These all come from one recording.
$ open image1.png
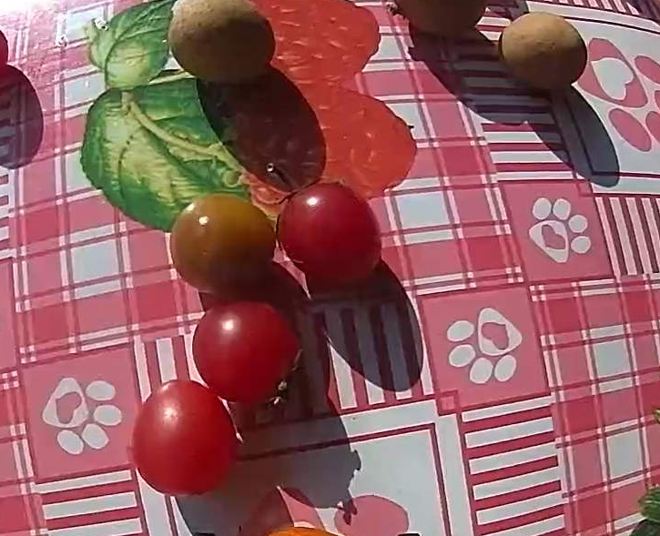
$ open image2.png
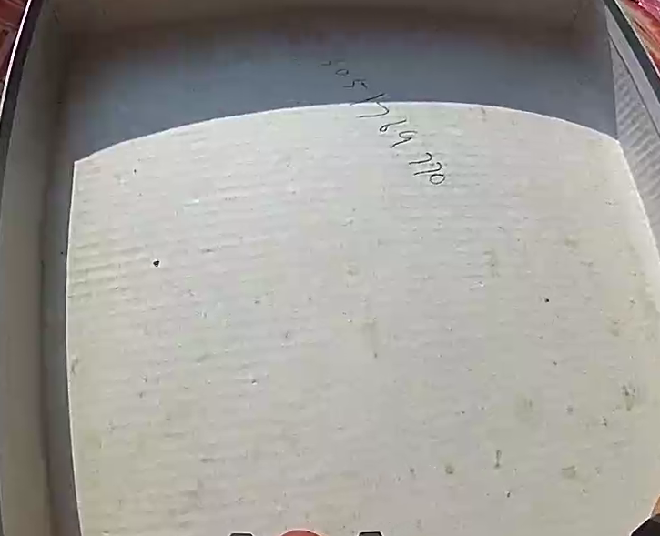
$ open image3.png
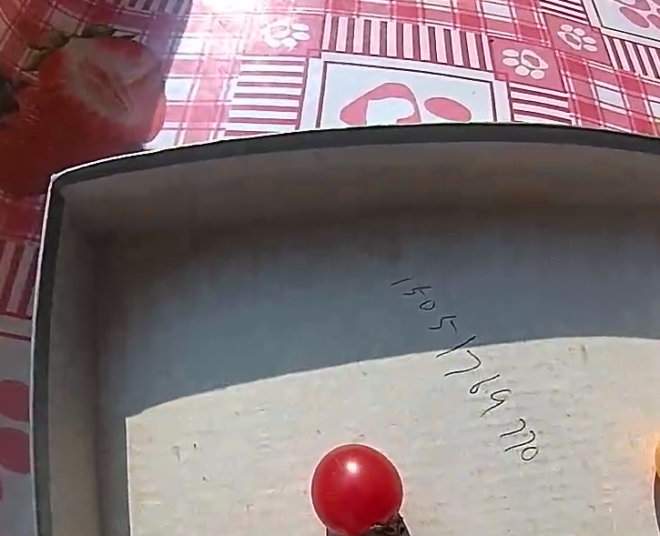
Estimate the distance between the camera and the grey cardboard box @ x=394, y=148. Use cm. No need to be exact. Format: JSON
{"result_cm": 15}
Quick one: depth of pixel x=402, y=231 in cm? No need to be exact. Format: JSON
{"result_cm": 17}
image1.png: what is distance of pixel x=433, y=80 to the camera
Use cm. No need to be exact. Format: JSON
{"result_cm": 15}
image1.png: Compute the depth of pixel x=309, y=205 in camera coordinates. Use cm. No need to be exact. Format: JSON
{"result_cm": 12}
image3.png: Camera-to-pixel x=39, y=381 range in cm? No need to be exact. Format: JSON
{"result_cm": 12}
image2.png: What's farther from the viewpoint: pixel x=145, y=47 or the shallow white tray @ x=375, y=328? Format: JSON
{"result": "pixel x=145, y=47"}
